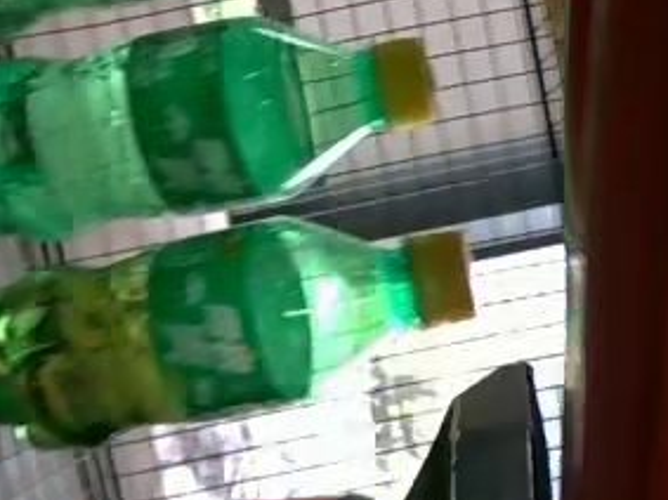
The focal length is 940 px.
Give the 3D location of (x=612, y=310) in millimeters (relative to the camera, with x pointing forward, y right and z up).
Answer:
(49, 15, -3)

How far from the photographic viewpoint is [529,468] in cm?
7.3

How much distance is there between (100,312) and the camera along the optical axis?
30.7cm

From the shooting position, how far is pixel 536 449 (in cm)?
7.6

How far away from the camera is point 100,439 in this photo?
1.020 ft

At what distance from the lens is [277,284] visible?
0.291 m

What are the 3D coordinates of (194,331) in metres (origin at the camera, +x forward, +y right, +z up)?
(0.291, -0.041, -0.025)

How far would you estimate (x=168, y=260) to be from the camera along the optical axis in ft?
1.017

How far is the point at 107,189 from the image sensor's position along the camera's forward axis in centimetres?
29.6

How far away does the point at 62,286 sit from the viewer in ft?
1.056

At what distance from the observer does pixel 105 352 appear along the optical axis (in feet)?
0.981

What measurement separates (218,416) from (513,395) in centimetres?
23.2

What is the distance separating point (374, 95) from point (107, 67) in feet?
0.274

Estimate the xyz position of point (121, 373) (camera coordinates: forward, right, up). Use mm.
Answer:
(295, -64, -38)

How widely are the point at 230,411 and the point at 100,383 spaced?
4.0 centimetres
